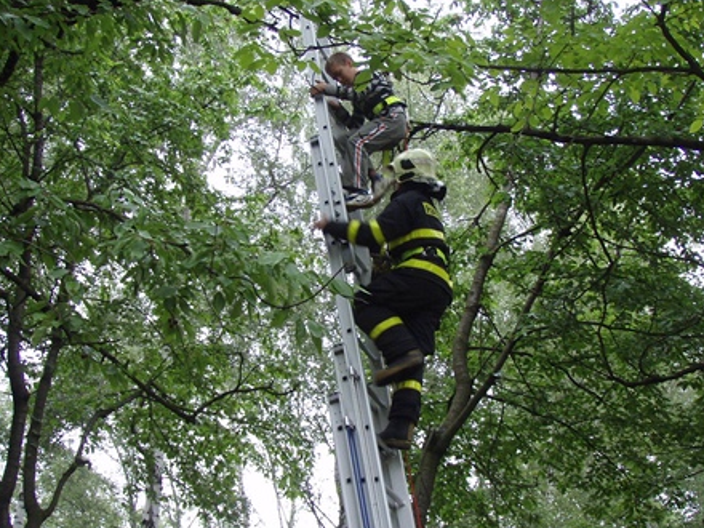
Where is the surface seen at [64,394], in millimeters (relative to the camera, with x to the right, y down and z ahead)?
(-3674, 1671, 11508)

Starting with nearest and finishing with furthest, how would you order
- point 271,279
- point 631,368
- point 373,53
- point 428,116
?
1. point 271,279
2. point 373,53
3. point 631,368
4. point 428,116

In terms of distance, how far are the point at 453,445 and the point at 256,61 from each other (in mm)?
5912

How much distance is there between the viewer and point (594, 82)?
6.05 metres

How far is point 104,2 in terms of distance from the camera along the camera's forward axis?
5.47 m

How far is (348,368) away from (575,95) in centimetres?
353

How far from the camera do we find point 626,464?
393 inches

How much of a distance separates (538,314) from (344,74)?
346 cm

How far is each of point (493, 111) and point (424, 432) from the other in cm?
378

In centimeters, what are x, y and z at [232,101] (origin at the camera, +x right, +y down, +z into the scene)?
(-146, -199, 1091)

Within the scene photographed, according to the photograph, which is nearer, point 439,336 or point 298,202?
point 439,336

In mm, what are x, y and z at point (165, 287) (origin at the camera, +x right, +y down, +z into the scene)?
(-906, 113, 4345)

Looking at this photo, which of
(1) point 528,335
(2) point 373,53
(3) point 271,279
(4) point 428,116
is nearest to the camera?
(3) point 271,279

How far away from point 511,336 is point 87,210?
3.85m

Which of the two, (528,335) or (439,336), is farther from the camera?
(439,336)

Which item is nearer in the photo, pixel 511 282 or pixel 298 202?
pixel 511 282

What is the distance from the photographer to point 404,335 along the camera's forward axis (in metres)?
4.92

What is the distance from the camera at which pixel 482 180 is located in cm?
2073

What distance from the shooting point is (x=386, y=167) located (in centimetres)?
579

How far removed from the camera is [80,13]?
519 cm

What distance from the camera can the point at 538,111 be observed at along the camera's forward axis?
600 cm

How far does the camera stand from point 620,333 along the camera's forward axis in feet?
31.5

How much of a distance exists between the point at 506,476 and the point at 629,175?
4.00 metres
